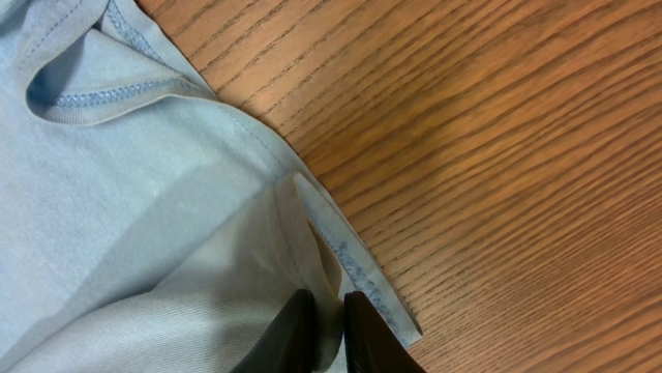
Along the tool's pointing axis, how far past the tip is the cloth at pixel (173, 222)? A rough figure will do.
Approx. 75 mm
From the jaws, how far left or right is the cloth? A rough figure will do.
Left 79 mm
